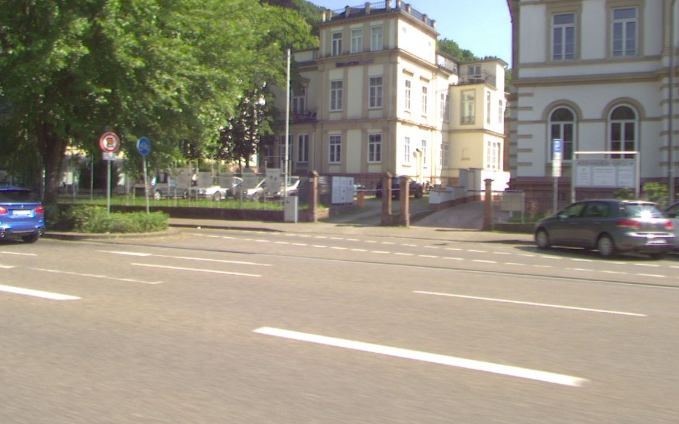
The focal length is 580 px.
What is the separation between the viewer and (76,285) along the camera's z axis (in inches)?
334

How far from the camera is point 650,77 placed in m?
25.2

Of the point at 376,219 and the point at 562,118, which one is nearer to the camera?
the point at 376,219

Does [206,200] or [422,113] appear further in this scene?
[422,113]

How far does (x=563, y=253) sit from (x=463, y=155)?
122ft

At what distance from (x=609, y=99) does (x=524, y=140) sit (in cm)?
391

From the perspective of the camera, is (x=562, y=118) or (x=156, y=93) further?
(x=562, y=118)

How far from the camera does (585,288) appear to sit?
32.5 feet

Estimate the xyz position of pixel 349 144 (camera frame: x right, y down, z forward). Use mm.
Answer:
(750, -5188, 46275)

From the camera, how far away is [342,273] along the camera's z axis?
10706mm

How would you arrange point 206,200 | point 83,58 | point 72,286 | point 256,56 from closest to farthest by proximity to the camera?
point 72,286
point 83,58
point 256,56
point 206,200

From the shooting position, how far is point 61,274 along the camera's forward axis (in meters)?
9.55

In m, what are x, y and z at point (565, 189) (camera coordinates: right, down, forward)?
(10.18, -0.98, 26.70)

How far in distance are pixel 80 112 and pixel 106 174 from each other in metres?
12.6

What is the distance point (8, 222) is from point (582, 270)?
13703mm

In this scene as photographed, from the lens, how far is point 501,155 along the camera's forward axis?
5639cm

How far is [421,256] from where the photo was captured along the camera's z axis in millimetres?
14459

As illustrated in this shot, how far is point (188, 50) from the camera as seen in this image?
1650 cm

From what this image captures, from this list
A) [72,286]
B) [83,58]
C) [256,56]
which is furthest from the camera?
[256,56]

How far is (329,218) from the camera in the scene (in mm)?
26308

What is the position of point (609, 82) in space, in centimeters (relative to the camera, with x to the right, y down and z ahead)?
(1185, -550, 2585)

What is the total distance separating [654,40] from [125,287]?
25.1m

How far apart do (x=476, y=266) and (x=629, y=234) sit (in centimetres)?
468
